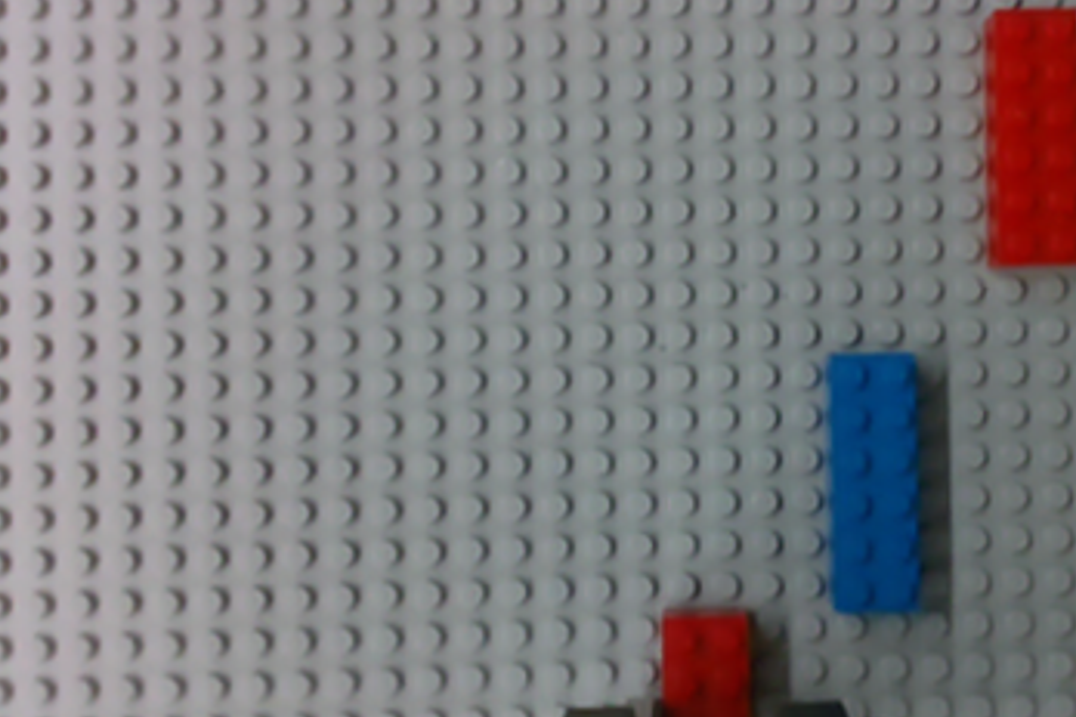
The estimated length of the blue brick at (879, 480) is 5 cm.
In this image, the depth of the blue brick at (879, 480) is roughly 26 cm.
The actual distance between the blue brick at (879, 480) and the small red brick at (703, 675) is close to 5 cm.
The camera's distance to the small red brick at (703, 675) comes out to 25 cm.
